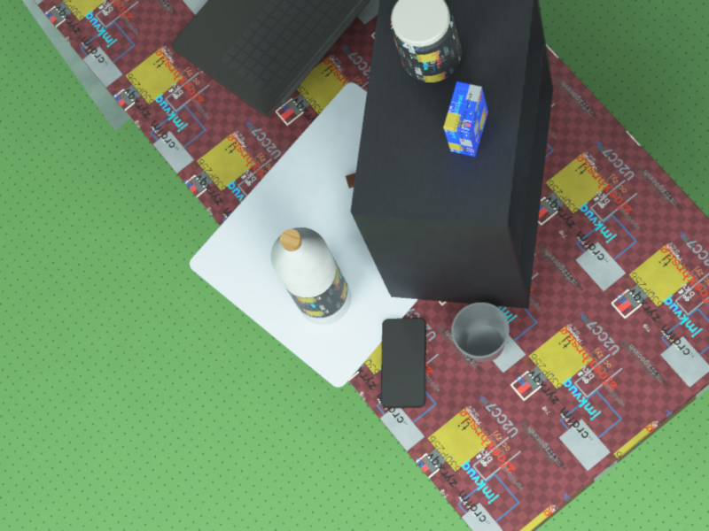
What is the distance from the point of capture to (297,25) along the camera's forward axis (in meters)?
3.613

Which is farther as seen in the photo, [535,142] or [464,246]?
[535,142]

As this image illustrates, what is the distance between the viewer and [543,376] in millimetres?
3381

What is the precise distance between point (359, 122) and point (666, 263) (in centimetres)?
55.8

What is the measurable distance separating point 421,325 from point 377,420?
0.826 meters

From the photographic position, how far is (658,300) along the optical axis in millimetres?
3390

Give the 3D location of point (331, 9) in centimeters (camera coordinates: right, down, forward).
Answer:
(-3.8, -42.9, 361.2)

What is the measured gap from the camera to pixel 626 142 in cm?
347.7

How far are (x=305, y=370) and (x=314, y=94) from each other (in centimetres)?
85.0

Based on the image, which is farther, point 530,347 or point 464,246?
point 530,347

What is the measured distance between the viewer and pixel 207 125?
11.801 ft

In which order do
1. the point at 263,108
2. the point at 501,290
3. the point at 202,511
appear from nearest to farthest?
the point at 501,290 → the point at 263,108 → the point at 202,511

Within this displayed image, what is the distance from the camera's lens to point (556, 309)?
3411 millimetres

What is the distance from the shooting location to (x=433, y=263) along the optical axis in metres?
3.246

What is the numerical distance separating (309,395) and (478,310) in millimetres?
953

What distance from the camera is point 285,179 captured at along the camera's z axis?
11.633ft

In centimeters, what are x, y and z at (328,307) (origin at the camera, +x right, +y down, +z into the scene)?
(-4.1, 6.6, 338.2)
